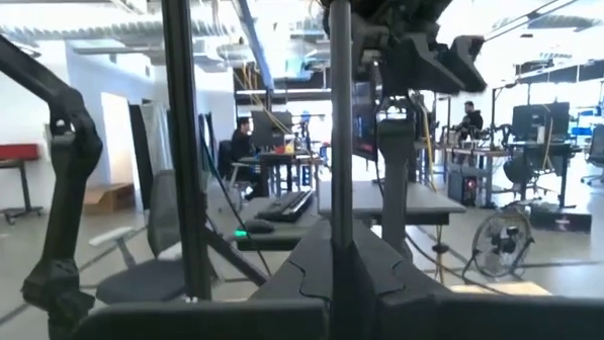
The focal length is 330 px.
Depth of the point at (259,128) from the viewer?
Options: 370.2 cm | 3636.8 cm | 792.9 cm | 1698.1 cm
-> 370.2 cm
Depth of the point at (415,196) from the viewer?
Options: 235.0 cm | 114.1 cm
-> 114.1 cm
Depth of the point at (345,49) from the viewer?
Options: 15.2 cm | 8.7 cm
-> 8.7 cm
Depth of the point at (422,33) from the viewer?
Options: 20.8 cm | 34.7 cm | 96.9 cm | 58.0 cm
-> 34.7 cm
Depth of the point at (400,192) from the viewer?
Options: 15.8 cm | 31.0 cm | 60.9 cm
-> 60.9 cm
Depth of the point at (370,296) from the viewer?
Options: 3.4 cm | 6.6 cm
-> 6.6 cm
